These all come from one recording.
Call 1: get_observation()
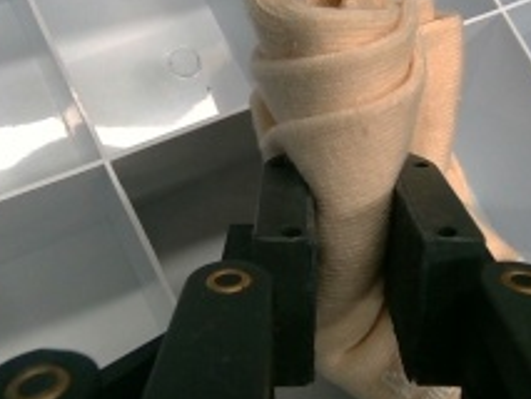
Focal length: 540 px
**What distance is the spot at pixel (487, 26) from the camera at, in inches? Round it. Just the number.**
6

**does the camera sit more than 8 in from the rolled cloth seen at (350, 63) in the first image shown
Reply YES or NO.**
NO

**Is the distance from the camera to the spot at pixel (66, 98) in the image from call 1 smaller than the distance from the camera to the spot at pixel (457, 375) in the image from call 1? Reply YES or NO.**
NO

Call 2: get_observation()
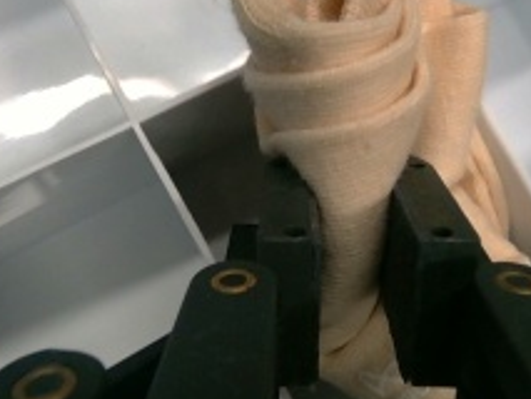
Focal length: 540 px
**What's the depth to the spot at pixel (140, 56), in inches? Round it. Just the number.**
6

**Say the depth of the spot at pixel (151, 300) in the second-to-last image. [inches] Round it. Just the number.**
6

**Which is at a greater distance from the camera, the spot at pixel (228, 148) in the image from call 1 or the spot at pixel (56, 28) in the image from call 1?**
spot at pixel (56, 28) in the image from call 1

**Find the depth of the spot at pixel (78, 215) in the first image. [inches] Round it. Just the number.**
6

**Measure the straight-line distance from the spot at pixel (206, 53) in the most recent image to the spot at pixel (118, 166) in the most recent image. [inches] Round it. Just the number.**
2

